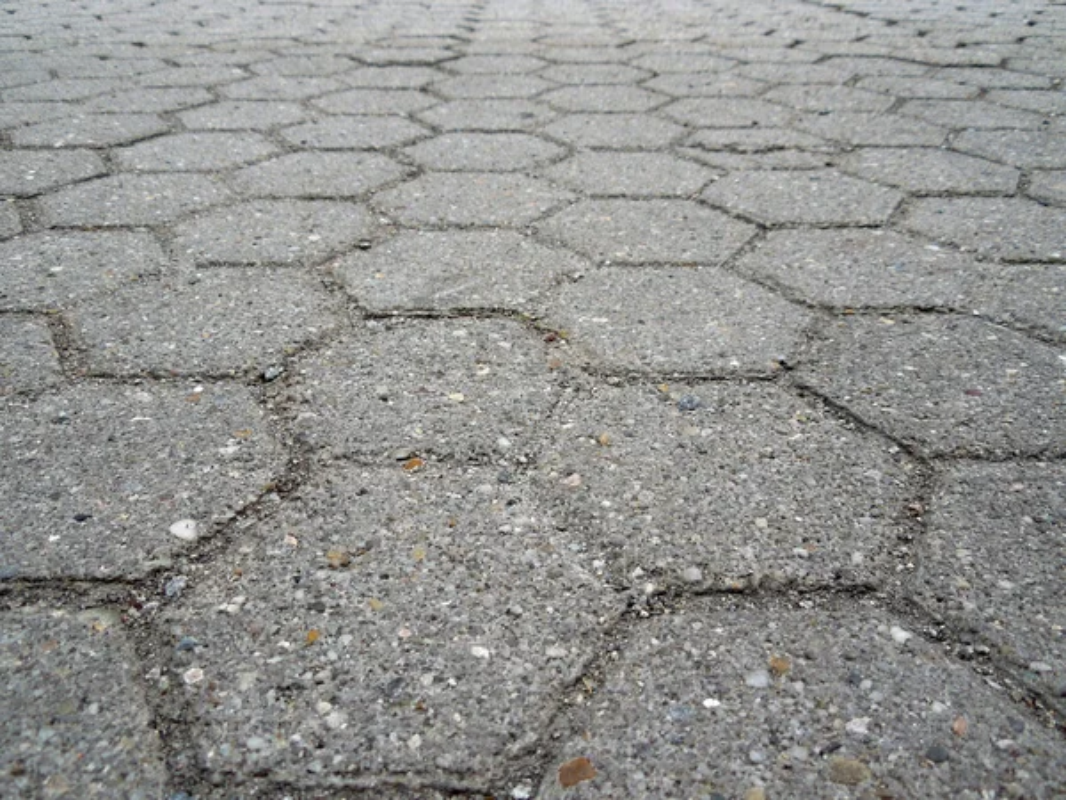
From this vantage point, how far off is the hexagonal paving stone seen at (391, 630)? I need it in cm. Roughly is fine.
67
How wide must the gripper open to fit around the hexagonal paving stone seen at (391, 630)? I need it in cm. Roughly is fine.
21
